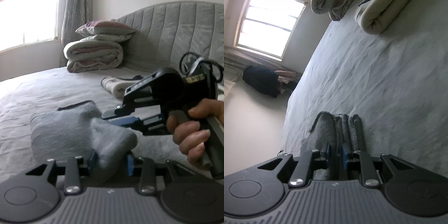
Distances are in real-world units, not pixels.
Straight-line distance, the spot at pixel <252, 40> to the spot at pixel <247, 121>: 5 feet.
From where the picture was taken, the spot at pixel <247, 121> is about 6 feet away.
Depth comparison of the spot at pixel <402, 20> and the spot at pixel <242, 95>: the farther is the spot at pixel <242, 95>.
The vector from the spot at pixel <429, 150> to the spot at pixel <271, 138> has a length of 7 feet.
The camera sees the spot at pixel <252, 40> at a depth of 6 feet.
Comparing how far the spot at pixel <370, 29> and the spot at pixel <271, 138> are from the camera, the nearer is the spot at pixel <370, 29>.
